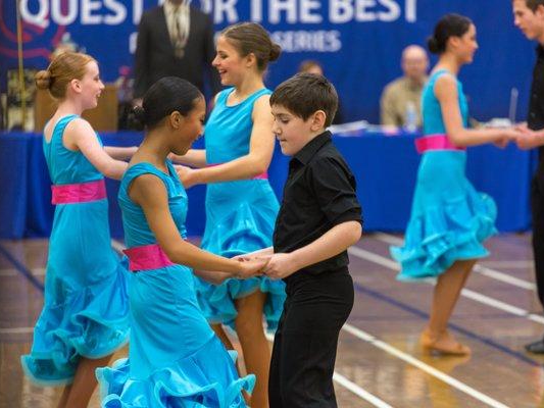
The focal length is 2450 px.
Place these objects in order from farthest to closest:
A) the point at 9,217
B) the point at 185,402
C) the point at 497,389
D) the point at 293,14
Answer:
the point at 293,14 > the point at 497,389 > the point at 185,402 > the point at 9,217

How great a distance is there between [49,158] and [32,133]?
33.8 ft

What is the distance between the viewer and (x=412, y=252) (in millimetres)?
13869

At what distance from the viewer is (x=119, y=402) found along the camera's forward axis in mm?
7968

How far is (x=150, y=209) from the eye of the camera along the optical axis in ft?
25.8

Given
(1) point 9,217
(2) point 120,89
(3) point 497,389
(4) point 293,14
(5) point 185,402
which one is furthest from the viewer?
(4) point 293,14

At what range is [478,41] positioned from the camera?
81.6 ft

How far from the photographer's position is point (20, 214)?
2032 centimetres

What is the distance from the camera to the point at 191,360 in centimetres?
808

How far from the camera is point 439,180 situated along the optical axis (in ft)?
45.1

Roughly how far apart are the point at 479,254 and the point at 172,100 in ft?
18.7

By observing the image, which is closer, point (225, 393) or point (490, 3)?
point (225, 393)

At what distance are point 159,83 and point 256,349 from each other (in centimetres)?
240

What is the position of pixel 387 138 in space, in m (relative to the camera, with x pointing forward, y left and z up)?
(22.41, -1.05, 0.60)

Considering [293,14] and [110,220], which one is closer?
[110,220]

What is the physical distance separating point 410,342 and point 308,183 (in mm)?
6428

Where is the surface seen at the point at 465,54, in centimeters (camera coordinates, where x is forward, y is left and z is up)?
(1371, -109, 84)

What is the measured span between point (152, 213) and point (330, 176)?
0.59m

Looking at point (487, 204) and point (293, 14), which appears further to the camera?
point (293, 14)

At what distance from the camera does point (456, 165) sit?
541 inches

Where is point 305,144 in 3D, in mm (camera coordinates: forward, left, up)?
(8188, -113, 200)

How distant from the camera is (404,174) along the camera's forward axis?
2258 centimetres

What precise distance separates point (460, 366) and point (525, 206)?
1019 centimetres
